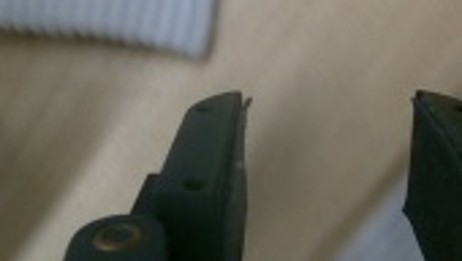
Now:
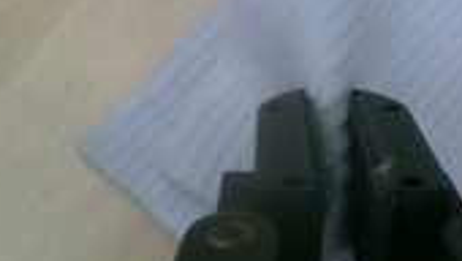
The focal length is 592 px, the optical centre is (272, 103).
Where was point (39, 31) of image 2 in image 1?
hidden
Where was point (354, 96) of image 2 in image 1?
on the gripper
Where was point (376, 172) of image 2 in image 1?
on the gripper
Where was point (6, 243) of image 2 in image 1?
out of view
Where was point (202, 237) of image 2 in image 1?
on the gripper
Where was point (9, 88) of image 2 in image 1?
out of view
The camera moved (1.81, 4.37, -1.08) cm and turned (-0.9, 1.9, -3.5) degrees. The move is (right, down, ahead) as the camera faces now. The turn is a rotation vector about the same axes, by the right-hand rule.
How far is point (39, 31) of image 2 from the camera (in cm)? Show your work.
In image 1: hidden, so can't triangulate
Estimated depth ≈ 14.4 cm
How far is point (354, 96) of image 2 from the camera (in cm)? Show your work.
In image 1: it moves with the camera, so can't triangulate
Estimated depth ≈ 10.1 cm
